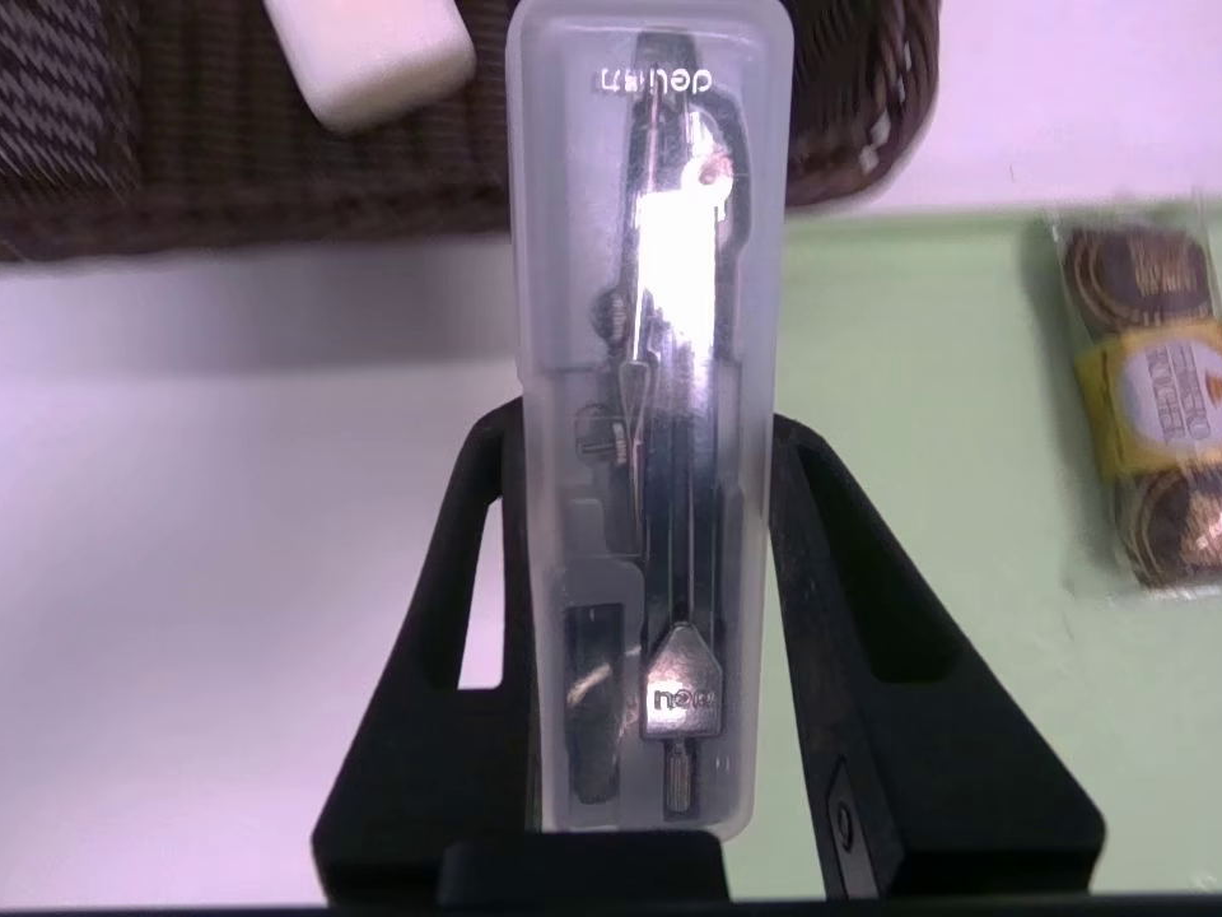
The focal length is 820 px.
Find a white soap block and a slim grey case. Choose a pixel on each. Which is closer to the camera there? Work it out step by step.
White soap block: pixel (368, 52), depth ≈ 27.3 cm
Slim grey case: pixel (651, 419), depth ≈ 13.8 cm
Comparison: 13.8 < 27.3
Closer: slim grey case
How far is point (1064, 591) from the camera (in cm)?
27.2
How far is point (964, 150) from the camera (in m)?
0.297
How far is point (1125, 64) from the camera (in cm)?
29.6
